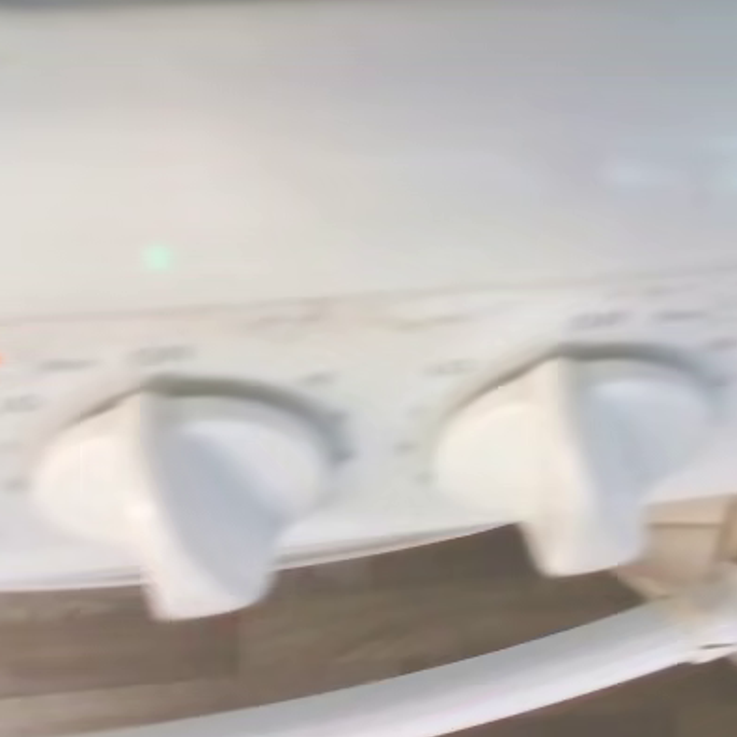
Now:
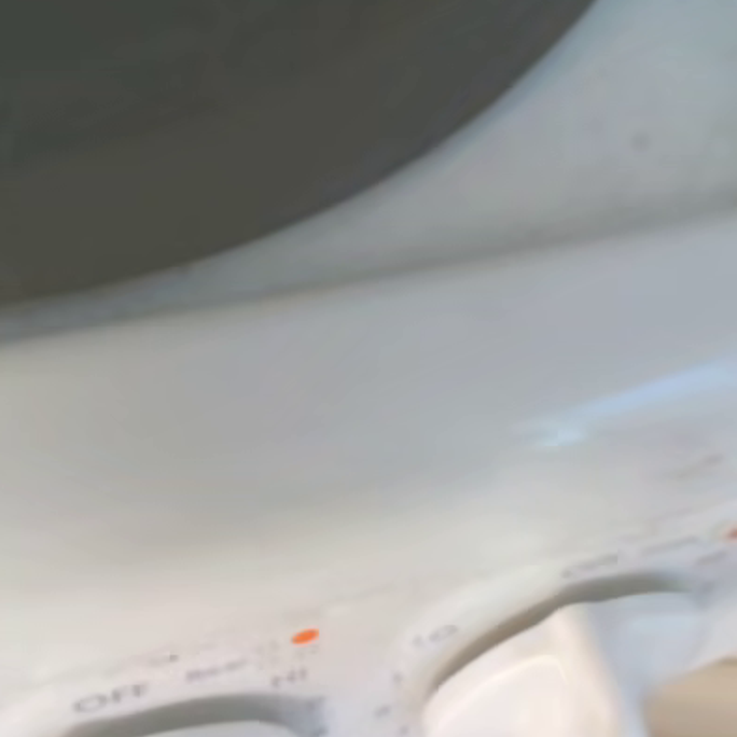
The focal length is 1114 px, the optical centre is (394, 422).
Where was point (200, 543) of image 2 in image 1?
[723, 182]
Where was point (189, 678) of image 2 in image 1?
[658, 317]
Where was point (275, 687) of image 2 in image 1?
[703, 352]
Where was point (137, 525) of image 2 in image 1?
[685, 154]
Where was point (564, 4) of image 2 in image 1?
out of view
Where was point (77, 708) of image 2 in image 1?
[573, 322]
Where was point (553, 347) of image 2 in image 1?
out of view
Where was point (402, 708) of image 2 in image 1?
out of view
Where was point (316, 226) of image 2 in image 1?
out of view
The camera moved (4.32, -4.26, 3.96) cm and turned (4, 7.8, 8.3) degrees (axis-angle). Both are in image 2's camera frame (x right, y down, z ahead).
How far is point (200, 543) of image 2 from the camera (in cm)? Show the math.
In image 1: (723, 182)
Lens distortion: small
With the camera's turn undone = (723, 182) rotated by (-4, -7.8, -8.3) degrees = (530, 235)
Disparity in x = 530 - 200 = 330 px
Pixels from centre = 530 - 394 = 136 px
Depth = (focal length * move right - pixels from centre * move ahead) / disparity = (1114 * 4.32 - 136 * 3.96) / 330 = (4812.48 - 538.56) / 330 = 4273.92 / 330 = 13.0 cm
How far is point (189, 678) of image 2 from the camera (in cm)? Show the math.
In image 1: (658, 317)
Lens distortion: small
With the camera's turn undone = (658, 317) rotated by (-4, -7.8, -8.3) degrees = (490, 371)
Disparity in y = 371 - 678 = -307 px
Pixels from centre = 371 - 422 = -51 px
Depth = (focal length * move down - pixels from centre * move ahead) / disparity = (1114 * (-4.26) - (-51) * 3.96) / (-307) = (-4745.64 - (-201.96)) / (-307) = -4543.68 / (-307) = 14.8 cm
